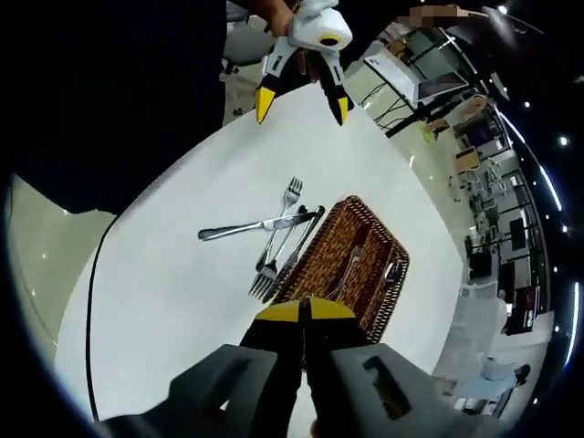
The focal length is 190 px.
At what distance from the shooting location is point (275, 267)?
1.084 feet

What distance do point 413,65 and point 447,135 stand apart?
2.538 m

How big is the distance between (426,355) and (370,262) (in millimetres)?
559

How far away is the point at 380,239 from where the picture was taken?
460mm

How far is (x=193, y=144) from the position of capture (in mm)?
319

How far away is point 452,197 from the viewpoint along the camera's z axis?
301.6 centimetres

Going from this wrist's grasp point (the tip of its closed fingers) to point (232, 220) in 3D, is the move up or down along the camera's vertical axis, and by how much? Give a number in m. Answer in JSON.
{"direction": "up", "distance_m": 0.042}

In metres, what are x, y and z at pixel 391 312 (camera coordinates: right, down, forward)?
(0.206, 0.233, 0.371)

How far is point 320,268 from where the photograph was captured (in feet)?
1.213

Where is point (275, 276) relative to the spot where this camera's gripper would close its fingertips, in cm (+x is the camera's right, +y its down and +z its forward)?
(-5.9, 5.9, 20.0)

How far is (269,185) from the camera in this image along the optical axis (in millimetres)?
371

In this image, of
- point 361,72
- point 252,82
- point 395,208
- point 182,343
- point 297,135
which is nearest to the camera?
point 182,343

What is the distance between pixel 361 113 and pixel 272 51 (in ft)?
1.659

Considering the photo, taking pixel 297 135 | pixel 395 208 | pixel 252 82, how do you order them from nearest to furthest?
1. pixel 297 135
2. pixel 395 208
3. pixel 252 82

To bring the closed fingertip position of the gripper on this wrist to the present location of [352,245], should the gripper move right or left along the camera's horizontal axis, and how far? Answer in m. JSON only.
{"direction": "right", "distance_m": 0.101}

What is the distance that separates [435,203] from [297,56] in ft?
10.197

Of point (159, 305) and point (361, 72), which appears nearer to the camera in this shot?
point (159, 305)

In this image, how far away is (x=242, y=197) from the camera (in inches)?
13.37

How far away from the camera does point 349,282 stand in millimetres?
391

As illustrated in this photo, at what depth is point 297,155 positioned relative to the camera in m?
0.421

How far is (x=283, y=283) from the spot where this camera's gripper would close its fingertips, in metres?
0.220

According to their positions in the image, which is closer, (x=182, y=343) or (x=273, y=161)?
(x=182, y=343)

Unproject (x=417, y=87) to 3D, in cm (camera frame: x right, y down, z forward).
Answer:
(54.7, -59.6, 64.8)

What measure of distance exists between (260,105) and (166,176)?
0.212 metres

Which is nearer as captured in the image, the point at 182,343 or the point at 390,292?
the point at 182,343

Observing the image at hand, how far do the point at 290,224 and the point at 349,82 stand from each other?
2.865 meters

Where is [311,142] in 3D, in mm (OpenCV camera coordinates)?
(23, -172, 453)
